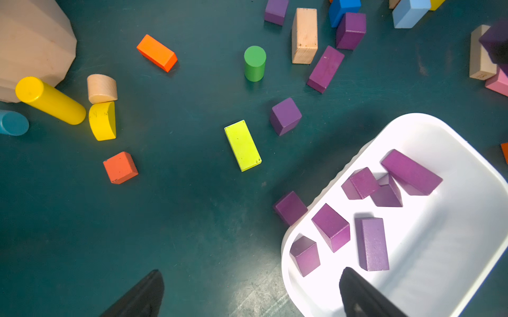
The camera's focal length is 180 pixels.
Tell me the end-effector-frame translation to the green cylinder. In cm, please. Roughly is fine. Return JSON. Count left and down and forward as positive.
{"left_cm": -1, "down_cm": -11, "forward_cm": 21}
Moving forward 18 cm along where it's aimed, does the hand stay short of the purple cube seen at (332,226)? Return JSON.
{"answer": false}
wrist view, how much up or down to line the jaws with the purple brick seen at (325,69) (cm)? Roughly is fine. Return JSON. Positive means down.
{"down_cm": -9}
